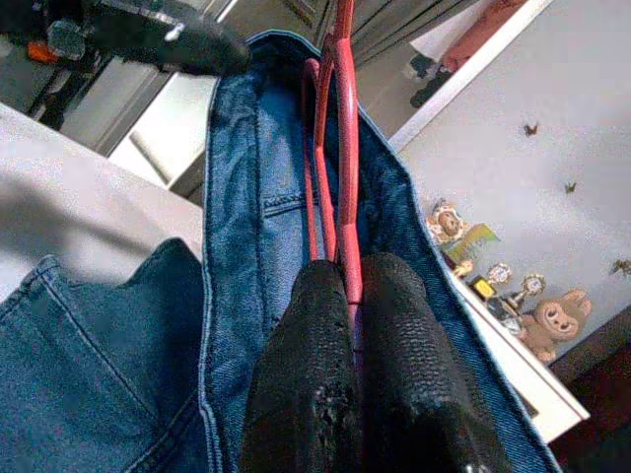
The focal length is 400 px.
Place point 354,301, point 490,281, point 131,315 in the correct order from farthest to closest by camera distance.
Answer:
point 490,281
point 131,315
point 354,301

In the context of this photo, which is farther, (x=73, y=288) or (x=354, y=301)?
(x=73, y=288)

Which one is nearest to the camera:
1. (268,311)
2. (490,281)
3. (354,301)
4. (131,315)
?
(354,301)

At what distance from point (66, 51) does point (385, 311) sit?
0.202m

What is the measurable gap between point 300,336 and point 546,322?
4.179ft

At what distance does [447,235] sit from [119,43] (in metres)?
1.165

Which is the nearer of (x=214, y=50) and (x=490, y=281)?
(x=214, y=50)

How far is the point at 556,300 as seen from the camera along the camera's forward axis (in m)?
1.151

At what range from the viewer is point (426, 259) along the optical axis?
0.533 ft

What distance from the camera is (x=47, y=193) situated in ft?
1.120

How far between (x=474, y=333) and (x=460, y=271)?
1.093 meters

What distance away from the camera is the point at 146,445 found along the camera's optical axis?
0.687 feet

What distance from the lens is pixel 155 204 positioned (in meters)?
0.475

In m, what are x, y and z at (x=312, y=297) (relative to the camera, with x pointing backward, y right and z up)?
(-0.073, -0.001, -0.012)

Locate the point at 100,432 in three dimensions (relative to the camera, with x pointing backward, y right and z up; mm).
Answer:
(-201, -109, -101)

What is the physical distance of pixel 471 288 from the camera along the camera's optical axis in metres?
1.171

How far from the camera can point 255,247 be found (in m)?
0.201

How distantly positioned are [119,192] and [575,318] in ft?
3.931

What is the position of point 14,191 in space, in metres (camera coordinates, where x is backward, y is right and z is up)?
(-0.313, -0.237, 0.033)

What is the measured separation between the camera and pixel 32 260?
0.899 feet

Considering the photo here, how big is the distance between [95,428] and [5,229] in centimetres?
16.6

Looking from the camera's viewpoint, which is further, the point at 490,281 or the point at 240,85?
the point at 490,281

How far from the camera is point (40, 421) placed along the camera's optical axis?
0.625 feet
